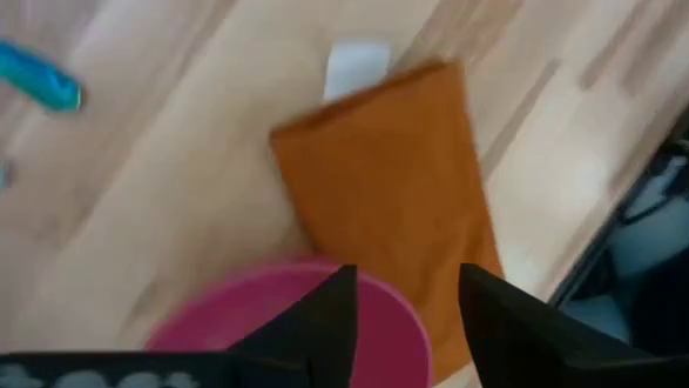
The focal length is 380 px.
Query: What is the lateral distance, with direction, from the gripper tips to the napkin at (387, 189) in centimeters? Just the number. Positive means left.
Result: +0.5
Query: Along the approach direction, how far must the gripper still advance to reach the napkin at (387, 189) in centimeters? Just the number.
Result: 13.0
